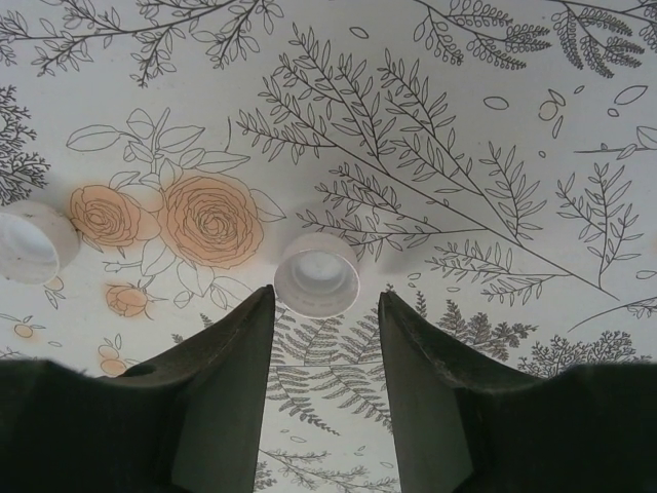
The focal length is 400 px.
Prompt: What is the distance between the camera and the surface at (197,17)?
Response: 11.8 cm

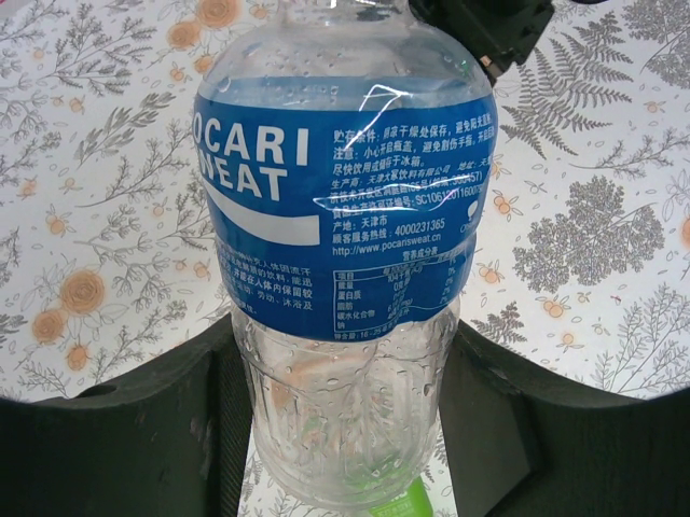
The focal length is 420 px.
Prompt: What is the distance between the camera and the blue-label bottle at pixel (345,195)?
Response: 6.9 cm

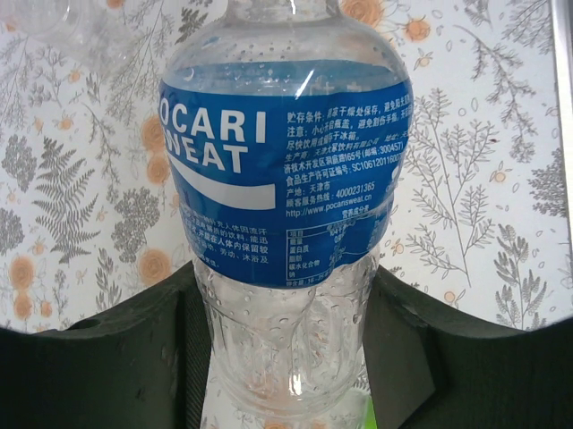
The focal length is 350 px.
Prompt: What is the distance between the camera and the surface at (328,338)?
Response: 10.8 cm

